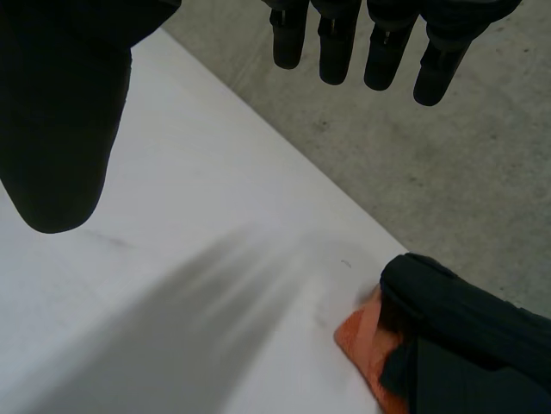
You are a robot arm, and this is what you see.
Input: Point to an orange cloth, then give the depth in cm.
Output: (362, 337), 31.7cm
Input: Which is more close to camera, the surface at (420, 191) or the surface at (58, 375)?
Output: surface at (58, 375)
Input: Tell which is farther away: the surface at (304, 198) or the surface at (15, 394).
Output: surface at (304, 198)
